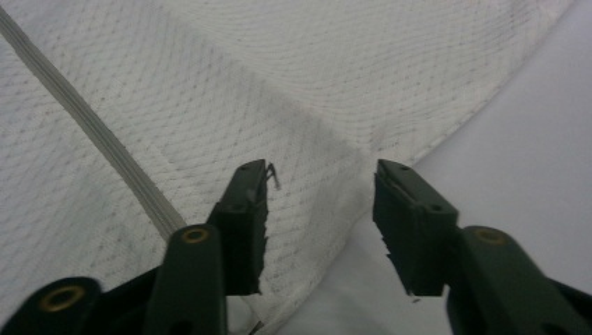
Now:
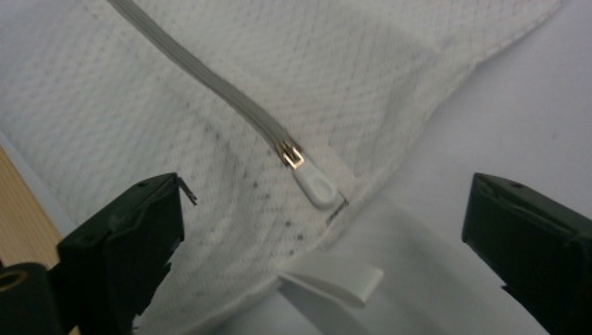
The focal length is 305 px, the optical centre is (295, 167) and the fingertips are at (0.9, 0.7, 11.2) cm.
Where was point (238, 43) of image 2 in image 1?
[168, 128]
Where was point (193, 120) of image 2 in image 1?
[108, 226]
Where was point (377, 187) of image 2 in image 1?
[298, 303]
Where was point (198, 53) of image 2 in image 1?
[125, 138]
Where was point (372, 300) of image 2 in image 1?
out of view
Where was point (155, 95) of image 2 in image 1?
[74, 188]
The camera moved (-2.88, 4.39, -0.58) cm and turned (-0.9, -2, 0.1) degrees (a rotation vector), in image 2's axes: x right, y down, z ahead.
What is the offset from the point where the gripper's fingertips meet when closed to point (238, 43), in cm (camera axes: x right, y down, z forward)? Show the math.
Match in image 1: (168, 128)
Lens distortion: small
With the camera's turn undone = (168, 128) rotated by (0.9, 2, -0.1) degrees = (180, 124)
Parallax in y = 124 − 43 = 81 px
Pixels from centre = 124 − 167 = -43 px
Depth = (focal length × move down − pixels from centre × move ahead) ÷ parallax = (305 × 4.39 − (-43) × (-0.58)) ÷ 81 = (1338.95 − 24.94) ÷ 81 = 1314.01 ÷ 81 = 16.2 cm
Right of the camera = (x − centre x) × depth ÷ focal length = (238 − 295) × 16.2 ÷ 305 = -3.0 cm
Down from the camera = (y − centre y) × depth ÷ focal length = (43 − 167) × 16.2 ÷ 305 = -6.6 cm
From the fingertips = (right, down, depth) − fingertips = (-3.0, -6.6, 16.2) − (0.9, 0.7, 11.2) = (-3.9, -7.3, 5.0) cm
Between the fingers? no
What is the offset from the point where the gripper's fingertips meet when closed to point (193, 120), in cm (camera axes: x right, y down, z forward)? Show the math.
Match in image 1: (108, 226)
Lens distortion: small
With the camera's turn undone = (108, 226) rotated by (0.9, 2, -0.1) degrees = (123, 220)
Parallax in y = 220 − 120 = 100 px
Pixels from centre = 220 − 167 = 53 px
Depth = (focal length × move down − pixels from centre × move ahead) ÷ parallax = (305 × 4.39 − 53 × (-0.58)) ÷ 100 = (1338.95 − (-30.74)) ÷ 100 = 1369.69 ÷ 100 = 13.7 cm
Right of the camera = (x − centre x) × depth ÷ focal length = (193 − 295) × 13.7 ÷ 305 = -4.6 cm
Down from the camera = (y − centre y) × depth ÷ focal length = (120 − 167) × 13.7 ÷ 305 = -2.1 cm
From the fingertips = (right, down, depth) − fingertips = (-4.6, -2.1, 13.7) − (0.9, 0.7, 11.2) = (-5.5, -2.8, 2.5) cm
Between the fingers? no
